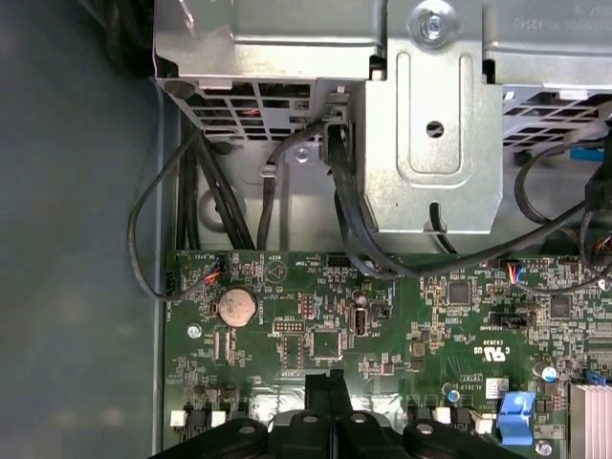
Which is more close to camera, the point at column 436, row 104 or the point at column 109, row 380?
the point at column 436, row 104
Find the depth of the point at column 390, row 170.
5.1 in
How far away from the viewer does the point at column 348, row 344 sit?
8.2 in
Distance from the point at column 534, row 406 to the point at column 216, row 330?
7.2 in
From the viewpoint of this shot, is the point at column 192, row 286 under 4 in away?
no
